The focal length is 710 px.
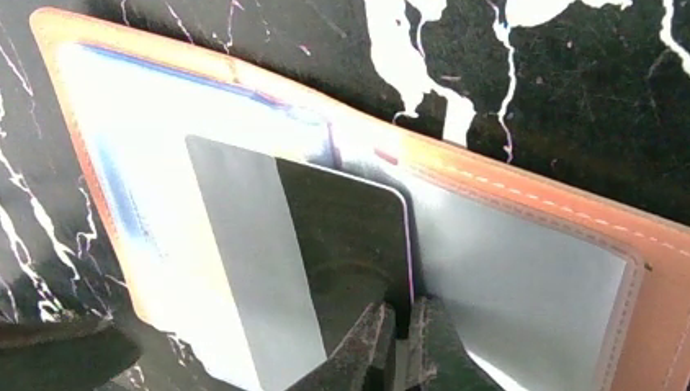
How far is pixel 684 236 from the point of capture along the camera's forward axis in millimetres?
100

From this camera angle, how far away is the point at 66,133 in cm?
21.5

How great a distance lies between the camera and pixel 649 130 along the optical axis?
100mm

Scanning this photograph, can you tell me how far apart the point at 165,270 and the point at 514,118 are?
0.389ft

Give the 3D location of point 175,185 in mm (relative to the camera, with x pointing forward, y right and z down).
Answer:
(173, -39, -2)

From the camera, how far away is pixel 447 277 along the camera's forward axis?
0.135 metres

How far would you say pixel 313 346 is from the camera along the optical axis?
0.175 metres

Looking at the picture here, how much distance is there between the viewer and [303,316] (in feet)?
0.559

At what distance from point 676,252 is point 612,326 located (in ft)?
0.066

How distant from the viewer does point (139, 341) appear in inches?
10.74

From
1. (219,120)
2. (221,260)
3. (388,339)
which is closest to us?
(388,339)

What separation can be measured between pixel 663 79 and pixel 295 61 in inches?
2.77

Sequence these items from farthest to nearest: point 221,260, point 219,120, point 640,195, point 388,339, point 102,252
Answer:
point 102,252, point 221,260, point 219,120, point 388,339, point 640,195

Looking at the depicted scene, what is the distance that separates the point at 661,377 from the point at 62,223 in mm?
205

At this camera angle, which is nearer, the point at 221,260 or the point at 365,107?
the point at 365,107

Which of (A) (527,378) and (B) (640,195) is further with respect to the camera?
(A) (527,378)

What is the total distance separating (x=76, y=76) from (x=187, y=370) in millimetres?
124

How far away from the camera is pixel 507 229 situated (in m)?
0.119

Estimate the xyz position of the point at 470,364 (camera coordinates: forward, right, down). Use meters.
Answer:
(0.101, 0.018, 0.025)

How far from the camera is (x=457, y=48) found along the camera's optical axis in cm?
11.4

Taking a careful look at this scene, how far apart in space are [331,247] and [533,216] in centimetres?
5.0

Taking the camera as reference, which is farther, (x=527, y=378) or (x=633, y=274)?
(x=527, y=378)

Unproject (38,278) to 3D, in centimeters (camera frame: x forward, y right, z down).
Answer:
(30.2, -12.2, 3.4)
